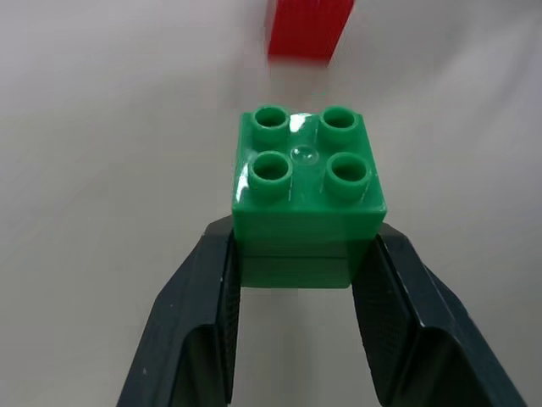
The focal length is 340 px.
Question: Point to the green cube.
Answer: (x=306, y=182)

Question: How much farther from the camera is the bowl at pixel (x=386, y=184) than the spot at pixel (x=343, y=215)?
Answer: I can't tell, because I don't see any bowl.

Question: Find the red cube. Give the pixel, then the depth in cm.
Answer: (x=309, y=30), 16.1 centimeters

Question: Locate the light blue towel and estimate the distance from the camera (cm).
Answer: I can't find the light blue towel in this picture.

